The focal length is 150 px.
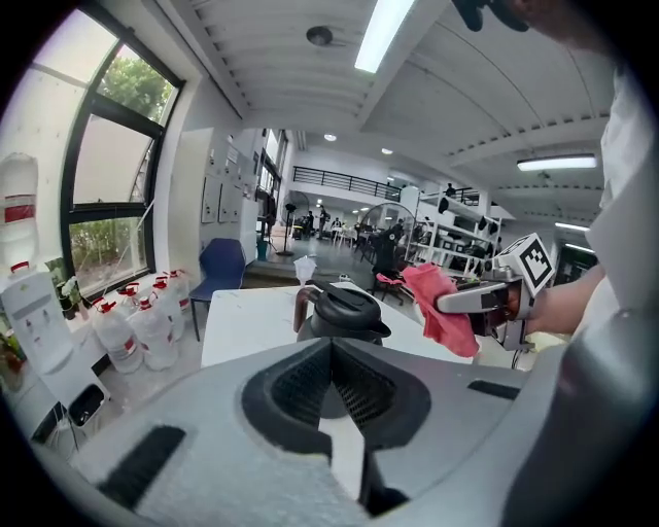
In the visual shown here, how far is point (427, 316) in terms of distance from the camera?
0.657 ft

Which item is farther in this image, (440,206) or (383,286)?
(383,286)

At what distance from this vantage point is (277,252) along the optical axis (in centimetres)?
338.0

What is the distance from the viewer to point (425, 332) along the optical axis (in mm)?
207

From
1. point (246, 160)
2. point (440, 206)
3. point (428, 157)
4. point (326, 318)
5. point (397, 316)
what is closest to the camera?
point (326, 318)

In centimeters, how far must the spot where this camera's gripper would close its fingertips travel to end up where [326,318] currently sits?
8.3

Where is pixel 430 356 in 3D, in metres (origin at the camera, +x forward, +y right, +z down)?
(0.375, 0.305, 0.286)

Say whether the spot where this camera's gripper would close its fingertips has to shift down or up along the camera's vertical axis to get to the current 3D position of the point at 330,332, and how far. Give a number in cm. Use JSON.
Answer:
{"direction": "down", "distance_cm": 3.8}

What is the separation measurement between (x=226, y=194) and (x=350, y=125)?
220.1 cm

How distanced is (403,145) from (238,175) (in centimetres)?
278.1

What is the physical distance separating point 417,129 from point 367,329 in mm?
3182

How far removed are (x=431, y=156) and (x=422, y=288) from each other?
356.5 centimetres

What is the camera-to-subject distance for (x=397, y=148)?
233.3 cm

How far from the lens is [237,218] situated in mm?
1831

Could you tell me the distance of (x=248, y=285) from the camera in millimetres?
2021

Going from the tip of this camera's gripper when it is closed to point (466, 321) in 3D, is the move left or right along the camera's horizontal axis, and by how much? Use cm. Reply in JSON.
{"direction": "right", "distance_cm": 18.1}

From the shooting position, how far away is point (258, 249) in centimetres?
291.3

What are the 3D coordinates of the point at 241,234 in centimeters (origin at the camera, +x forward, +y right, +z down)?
(198.7, -122.7, -38.7)

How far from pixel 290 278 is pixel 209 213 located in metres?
1.437

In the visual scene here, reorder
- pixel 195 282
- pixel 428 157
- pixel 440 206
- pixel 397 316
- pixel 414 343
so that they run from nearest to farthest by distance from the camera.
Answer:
1. pixel 414 343
2. pixel 397 316
3. pixel 195 282
4. pixel 440 206
5. pixel 428 157

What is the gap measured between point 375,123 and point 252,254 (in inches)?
118.90

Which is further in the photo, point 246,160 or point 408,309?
point 408,309

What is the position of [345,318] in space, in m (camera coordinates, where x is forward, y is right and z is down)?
(0.184, 0.020, 0.070)

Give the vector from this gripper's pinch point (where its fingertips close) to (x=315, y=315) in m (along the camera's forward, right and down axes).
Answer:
(0.095, -0.027, 0.020)

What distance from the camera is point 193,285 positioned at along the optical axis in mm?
1235

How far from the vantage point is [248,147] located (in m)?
2.378

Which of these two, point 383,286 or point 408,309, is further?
point 383,286
